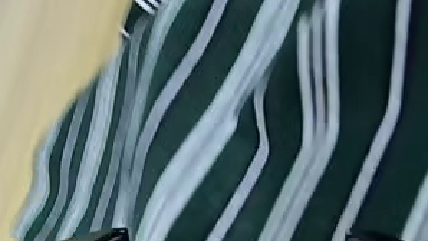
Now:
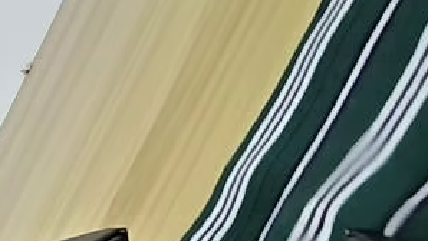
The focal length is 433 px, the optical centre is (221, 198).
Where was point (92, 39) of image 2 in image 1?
out of view
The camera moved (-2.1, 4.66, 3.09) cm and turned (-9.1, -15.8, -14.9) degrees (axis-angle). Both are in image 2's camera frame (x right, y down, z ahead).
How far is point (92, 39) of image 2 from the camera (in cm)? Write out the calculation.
Match in image 1: out of view, so can't triangulate
Depth ≈ 38.3 cm
